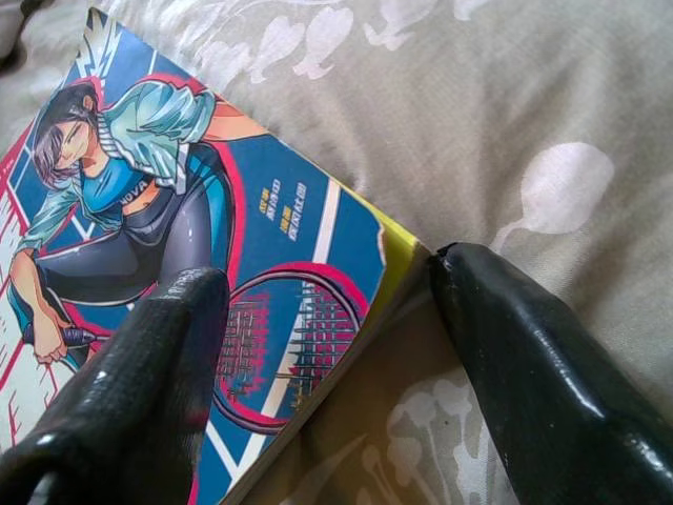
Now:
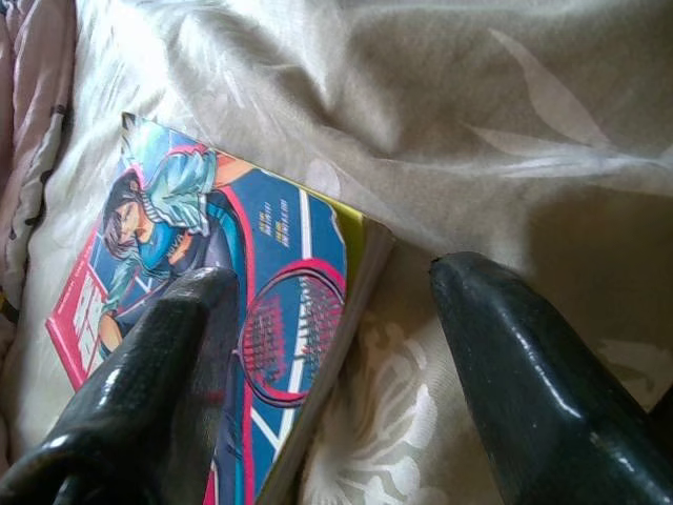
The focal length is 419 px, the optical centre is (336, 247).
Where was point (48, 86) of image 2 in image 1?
out of view
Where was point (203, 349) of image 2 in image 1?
on the gripper
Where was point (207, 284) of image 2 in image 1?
on the gripper
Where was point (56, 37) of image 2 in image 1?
out of view
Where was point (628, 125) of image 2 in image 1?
out of view
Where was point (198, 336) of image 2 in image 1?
on the gripper
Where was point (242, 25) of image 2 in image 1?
out of view
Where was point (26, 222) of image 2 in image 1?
out of view
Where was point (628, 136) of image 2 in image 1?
out of view
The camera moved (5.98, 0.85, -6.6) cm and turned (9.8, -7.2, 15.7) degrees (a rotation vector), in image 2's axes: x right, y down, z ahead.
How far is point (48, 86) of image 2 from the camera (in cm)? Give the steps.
Match in image 1: out of view, so can't triangulate
Depth ≈ 38.5 cm
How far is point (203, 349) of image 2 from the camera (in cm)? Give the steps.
Match in image 1: it moves with the camera, so can't triangulate
Depth ≈ 6.8 cm
